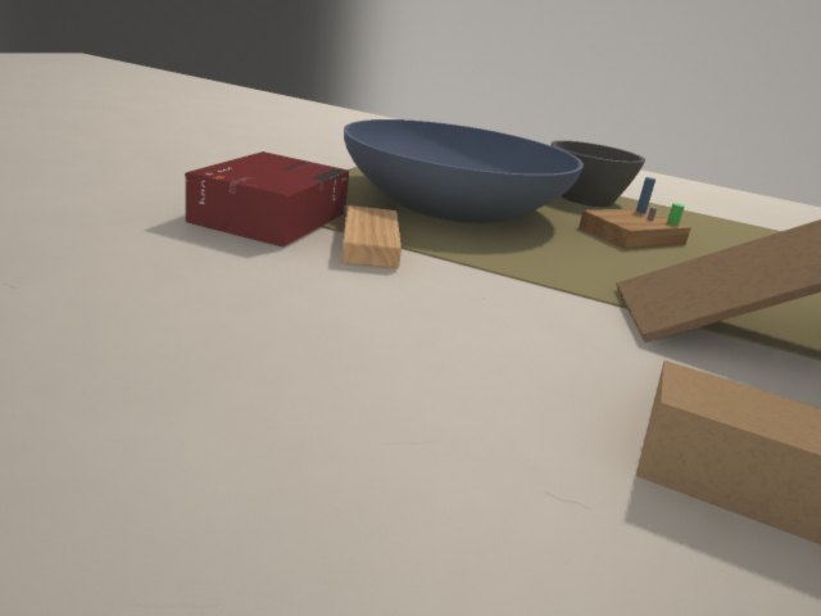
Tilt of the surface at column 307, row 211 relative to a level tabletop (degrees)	90 deg
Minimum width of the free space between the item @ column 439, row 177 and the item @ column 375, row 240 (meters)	0.02 meters
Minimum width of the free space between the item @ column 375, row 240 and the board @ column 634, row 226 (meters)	0.15 meters
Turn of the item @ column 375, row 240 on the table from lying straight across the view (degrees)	87 deg
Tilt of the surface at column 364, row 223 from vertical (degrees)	90 deg
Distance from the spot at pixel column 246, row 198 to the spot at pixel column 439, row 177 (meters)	0.12 meters
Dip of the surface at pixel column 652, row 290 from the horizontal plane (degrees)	30 deg
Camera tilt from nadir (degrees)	66 deg
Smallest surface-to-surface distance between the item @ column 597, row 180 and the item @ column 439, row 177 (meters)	0.02 meters
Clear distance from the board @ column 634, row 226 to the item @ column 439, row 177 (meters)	0.02 meters
